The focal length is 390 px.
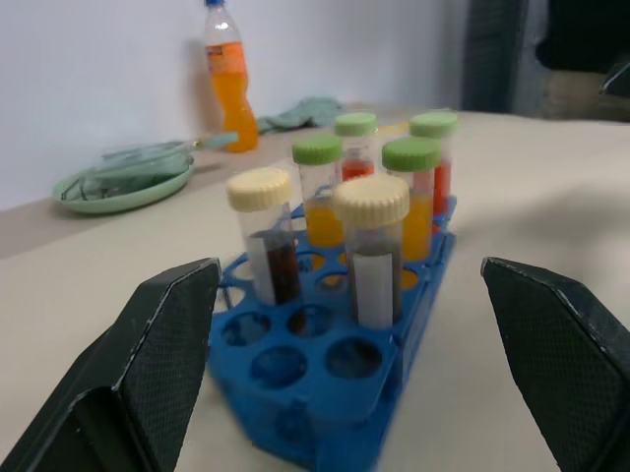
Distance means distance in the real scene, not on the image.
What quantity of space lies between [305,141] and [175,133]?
20.20 inches

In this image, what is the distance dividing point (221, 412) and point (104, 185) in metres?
0.417

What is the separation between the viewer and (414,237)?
0.247 meters

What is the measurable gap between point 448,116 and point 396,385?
191 millimetres

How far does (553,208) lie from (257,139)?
0.494 metres

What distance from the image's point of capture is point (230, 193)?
20.0 cm

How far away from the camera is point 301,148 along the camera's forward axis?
0.250 meters

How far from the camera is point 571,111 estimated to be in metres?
0.949

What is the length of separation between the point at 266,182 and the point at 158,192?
36.3 centimetres

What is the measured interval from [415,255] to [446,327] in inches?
2.07

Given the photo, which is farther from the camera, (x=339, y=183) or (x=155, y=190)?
(x=155, y=190)

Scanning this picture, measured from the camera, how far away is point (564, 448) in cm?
6.9

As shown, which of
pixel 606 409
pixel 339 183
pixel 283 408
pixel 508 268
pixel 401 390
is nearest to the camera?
pixel 606 409

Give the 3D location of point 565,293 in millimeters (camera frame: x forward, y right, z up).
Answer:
(72, 46, -10)

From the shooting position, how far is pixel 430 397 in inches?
8.29

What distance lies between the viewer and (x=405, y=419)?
20.1 centimetres

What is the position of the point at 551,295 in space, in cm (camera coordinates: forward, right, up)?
(7.3, 4.5, -1.1)

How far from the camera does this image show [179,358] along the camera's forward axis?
75mm

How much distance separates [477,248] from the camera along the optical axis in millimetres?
333

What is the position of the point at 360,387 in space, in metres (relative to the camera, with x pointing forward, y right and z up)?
(0.167, 0.020, -0.065)

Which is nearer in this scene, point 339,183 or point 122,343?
point 122,343

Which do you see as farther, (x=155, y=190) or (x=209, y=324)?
(x=155, y=190)

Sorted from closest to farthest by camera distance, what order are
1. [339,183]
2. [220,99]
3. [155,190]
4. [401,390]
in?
[401,390], [339,183], [155,190], [220,99]
